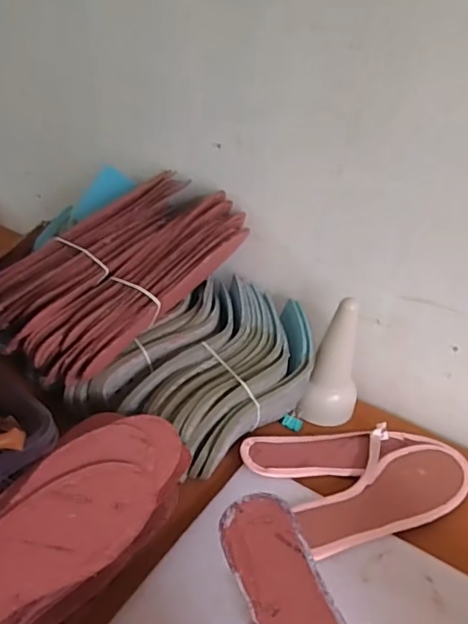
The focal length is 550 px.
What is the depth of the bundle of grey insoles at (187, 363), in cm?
55.6
